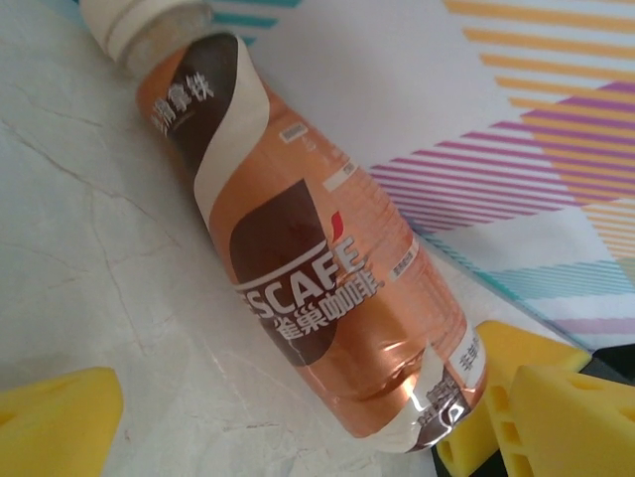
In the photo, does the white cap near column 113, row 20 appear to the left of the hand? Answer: yes
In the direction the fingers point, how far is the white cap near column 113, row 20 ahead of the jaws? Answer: It's 0.056 m.
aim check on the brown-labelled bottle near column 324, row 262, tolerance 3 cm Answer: yes
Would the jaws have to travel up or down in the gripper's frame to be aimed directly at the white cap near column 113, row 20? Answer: Shift up.
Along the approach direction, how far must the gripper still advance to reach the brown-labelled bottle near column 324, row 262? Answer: Close to 0.027 m.
